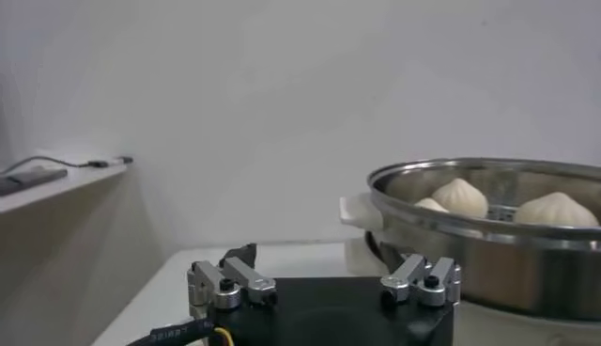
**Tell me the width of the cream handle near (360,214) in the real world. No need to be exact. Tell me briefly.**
Roughly 5 centimeters.

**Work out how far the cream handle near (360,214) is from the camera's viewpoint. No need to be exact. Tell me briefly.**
About 34 centimeters from the camera.

